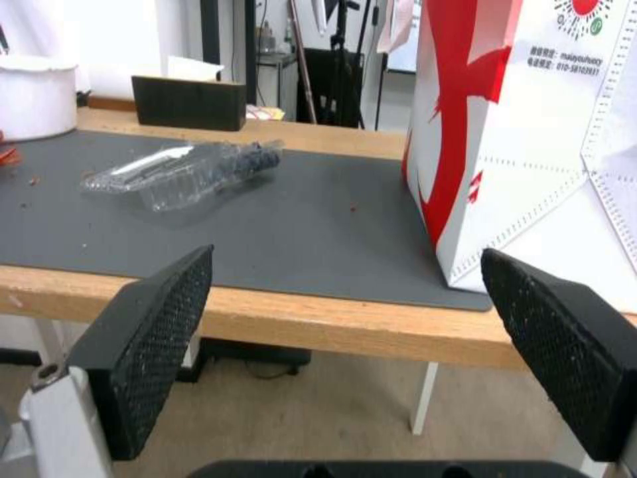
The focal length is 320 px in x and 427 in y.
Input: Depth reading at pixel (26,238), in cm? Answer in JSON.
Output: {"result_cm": 32.4}
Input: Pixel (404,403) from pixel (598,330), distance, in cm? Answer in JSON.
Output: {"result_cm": 128.5}
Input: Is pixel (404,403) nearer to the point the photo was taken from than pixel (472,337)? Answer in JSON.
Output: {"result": false}
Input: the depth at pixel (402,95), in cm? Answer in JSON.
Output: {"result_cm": 275.4}
